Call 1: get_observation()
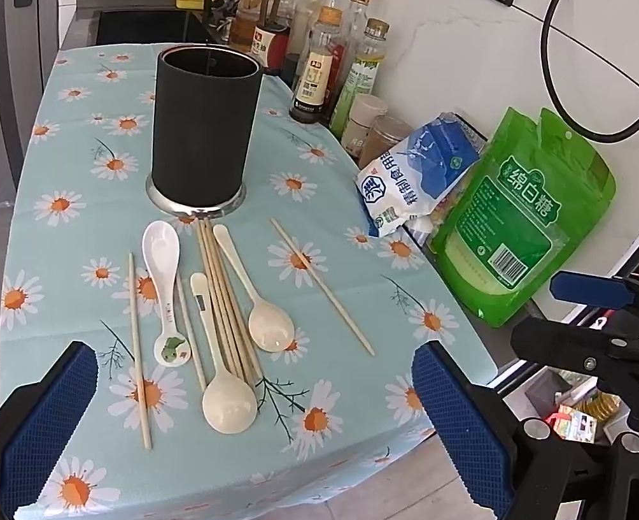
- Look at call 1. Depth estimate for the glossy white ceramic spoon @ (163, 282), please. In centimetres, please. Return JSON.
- {"value_cm": 34.4}
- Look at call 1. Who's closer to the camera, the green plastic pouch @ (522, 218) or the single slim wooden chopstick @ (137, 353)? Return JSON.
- {"value": "single slim wooden chopstick"}
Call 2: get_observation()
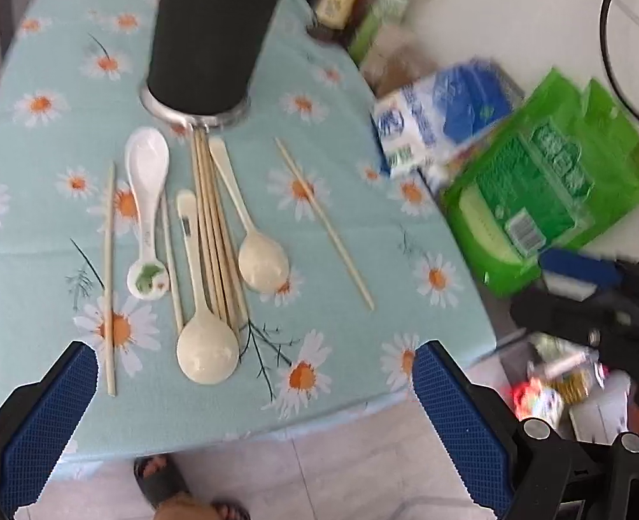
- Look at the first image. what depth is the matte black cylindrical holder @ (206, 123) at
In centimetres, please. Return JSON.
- {"value_cm": 34.2}
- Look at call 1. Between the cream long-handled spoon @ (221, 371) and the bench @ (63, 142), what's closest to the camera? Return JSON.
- {"value": "cream long-handled spoon"}
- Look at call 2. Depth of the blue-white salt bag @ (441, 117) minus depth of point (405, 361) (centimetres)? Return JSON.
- {"value_cm": 9.9}
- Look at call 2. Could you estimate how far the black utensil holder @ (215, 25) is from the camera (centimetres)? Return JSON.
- {"value_cm": 26.6}
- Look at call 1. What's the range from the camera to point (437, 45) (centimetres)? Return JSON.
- {"value_cm": 47.5}
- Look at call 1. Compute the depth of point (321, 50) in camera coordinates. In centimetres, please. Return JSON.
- {"value_cm": 56.2}
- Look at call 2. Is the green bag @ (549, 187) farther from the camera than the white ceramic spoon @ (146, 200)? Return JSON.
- {"value": true}
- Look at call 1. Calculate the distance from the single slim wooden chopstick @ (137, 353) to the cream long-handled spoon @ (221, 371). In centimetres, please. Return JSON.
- {"value_cm": 7.0}
